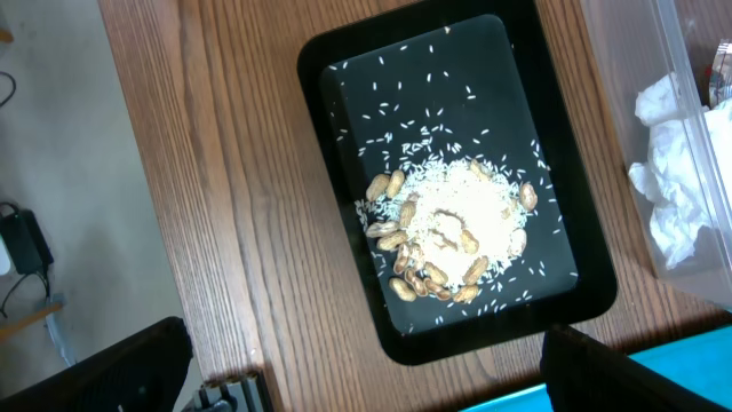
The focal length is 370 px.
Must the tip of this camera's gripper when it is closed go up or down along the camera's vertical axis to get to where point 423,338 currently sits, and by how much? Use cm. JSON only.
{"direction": "down", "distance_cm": 8.2}

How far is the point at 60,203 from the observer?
118.2 centimetres

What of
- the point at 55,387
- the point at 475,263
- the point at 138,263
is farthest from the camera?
the point at 138,263

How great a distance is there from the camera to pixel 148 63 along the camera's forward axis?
13.36 inches

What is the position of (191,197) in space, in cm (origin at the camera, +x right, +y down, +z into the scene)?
(-16.1, -0.9, 34.0)

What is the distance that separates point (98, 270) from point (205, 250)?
1.11m

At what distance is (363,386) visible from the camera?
0.34 metres

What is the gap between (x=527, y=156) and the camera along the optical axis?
1.038 feet

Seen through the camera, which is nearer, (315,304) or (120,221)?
(315,304)

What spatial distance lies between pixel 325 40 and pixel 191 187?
17.7 centimetres

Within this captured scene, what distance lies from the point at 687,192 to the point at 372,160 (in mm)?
233

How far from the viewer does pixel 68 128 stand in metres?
1.17

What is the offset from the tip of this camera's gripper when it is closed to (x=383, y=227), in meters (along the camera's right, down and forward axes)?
(0.015, -0.017, 0.227)

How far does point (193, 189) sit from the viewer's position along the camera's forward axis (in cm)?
34.0

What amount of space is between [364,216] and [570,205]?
6.79 inches

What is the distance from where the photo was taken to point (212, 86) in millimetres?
335

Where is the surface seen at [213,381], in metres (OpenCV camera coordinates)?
(-0.143, 0.162, 0.343)

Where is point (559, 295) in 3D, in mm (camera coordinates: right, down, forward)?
(167, 77, 320)

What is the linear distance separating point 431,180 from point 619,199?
16.1 cm

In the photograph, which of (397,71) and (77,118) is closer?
(397,71)

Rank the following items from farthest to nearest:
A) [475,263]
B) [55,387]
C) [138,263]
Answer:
[138,263] > [475,263] > [55,387]

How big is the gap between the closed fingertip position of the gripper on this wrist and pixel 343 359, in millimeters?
263

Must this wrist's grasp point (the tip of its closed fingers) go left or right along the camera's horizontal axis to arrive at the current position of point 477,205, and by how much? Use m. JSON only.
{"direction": "right", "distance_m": 0.095}

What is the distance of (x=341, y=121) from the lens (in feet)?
1.07

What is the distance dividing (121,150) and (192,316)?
1.05 m

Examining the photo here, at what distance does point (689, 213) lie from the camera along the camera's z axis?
0.26 metres
